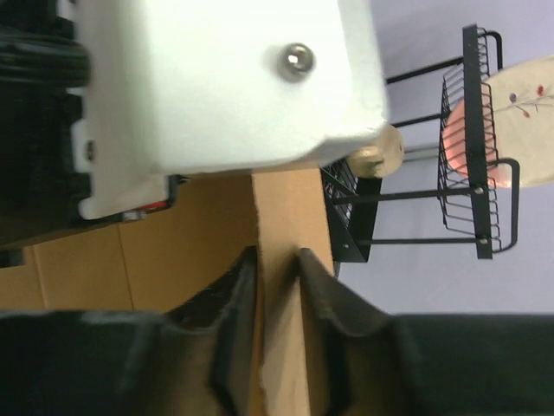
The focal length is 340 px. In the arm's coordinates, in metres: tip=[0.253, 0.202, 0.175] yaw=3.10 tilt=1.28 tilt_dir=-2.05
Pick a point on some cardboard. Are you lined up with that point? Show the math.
Cardboard: at (151, 263)
Going straight down, the gripper lands at: (163, 260)
Gap right in the image ≈ 0.000 m
Gap up in the image ≈ -0.002 m
Image right, in the arm's axes = (cos(yaw), sin(yaw)) = (cos(3.10), sin(3.10)) = (-0.999, 0.042)
Image up, in the arm's axes = (-sin(yaw), cos(yaw)) = (-0.042, -0.999)
Move = gap right · image right + gap up · image up = 0.000 · (-0.999, 0.042) + (-0.002) · (-0.042, -0.999) = (0.000, 0.002) m
Goal = tip + move = (0.253, 0.202) + (0.000, 0.002) = (0.253, 0.204) m
Distance to move = √(0.000² + 0.002²) = 0.002 m
Lined up (within 0.02 m)? 0.002 < 0.02, so yes
